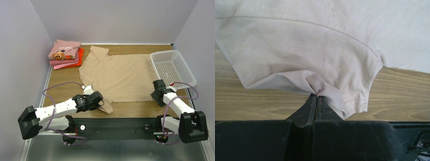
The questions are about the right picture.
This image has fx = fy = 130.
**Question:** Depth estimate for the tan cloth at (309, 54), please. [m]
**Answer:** 0.17 m.

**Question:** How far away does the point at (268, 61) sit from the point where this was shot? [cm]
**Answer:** 16 cm.

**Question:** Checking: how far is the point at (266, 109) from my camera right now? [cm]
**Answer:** 18 cm.

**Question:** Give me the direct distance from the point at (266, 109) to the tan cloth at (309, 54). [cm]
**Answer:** 10 cm.

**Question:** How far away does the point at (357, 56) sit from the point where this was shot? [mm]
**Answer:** 190 mm.

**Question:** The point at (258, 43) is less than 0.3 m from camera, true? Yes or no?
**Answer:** Yes.

